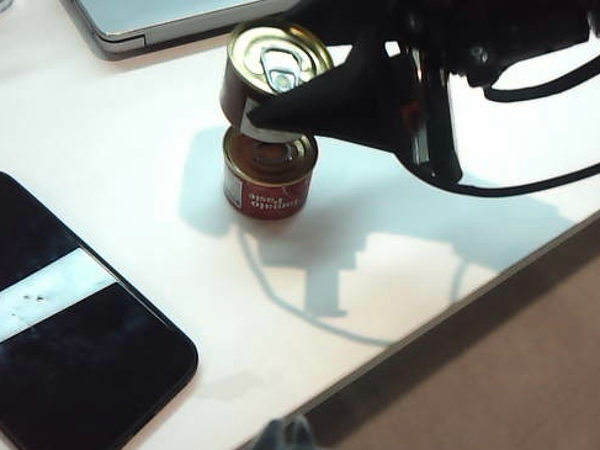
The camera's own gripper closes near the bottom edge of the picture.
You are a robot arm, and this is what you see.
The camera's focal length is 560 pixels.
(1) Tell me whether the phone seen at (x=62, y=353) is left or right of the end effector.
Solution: Left!
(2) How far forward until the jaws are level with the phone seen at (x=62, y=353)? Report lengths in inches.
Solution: About 5.2 in.
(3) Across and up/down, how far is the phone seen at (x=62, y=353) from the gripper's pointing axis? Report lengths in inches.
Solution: 4.8 in left, 4.0 in down.
